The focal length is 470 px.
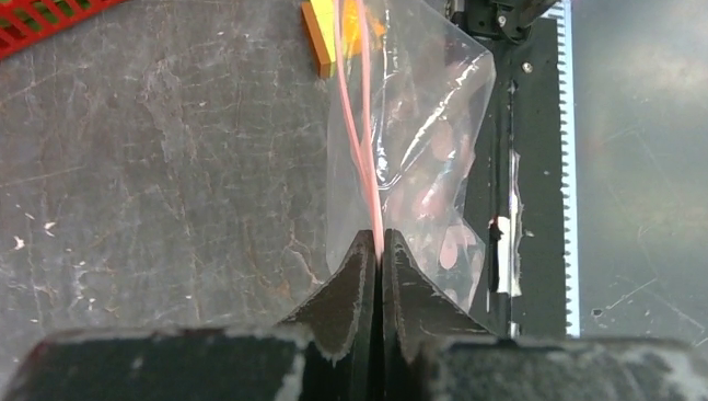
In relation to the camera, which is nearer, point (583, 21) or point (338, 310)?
point (338, 310)

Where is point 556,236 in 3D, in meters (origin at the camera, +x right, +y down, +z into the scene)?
(0.192, 0.034, 0.435)

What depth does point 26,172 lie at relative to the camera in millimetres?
412

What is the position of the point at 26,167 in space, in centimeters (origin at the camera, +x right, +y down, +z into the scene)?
(-27.4, -2.9, 41.2)

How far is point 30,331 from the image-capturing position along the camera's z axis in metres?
0.391

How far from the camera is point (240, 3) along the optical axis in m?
0.456

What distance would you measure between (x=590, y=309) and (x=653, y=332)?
0.066 meters

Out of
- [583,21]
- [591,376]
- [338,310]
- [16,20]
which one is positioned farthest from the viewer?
[583,21]

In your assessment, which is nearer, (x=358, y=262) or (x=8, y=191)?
(x=358, y=262)

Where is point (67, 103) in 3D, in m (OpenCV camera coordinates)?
(-0.250, -0.085, 0.425)

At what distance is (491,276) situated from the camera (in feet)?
1.398

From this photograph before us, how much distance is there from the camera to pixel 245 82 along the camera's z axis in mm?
442

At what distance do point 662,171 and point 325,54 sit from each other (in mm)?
357

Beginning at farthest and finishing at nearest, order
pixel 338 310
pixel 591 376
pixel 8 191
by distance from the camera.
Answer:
pixel 8 191
pixel 338 310
pixel 591 376

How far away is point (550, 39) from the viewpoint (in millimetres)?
472

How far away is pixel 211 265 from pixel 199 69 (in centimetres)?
17.9

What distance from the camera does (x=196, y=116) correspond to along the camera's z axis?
432 mm

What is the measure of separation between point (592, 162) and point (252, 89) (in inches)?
13.32

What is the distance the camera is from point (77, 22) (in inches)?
17.24

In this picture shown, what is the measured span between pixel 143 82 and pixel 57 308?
20.1 centimetres

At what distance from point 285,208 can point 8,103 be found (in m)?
0.253

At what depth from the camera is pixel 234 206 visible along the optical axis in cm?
42.1

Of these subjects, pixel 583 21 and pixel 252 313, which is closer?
pixel 252 313
